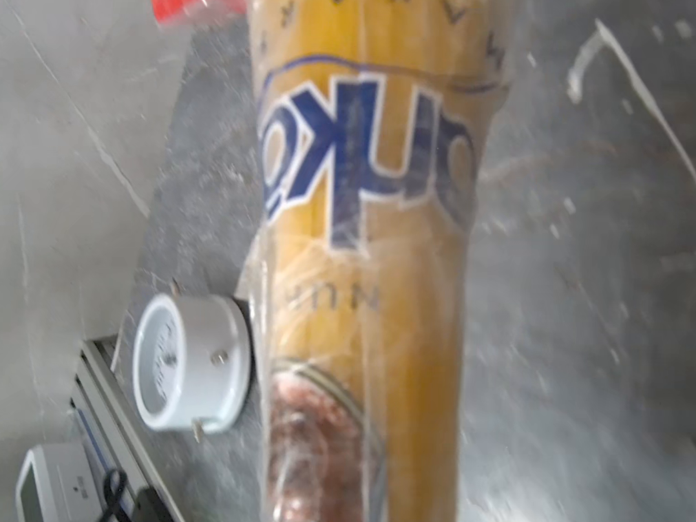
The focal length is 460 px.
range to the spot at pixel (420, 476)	0.058 meters.
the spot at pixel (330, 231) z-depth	0.064 meters.
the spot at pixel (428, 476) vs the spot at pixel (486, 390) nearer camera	The spot at pixel (428, 476).
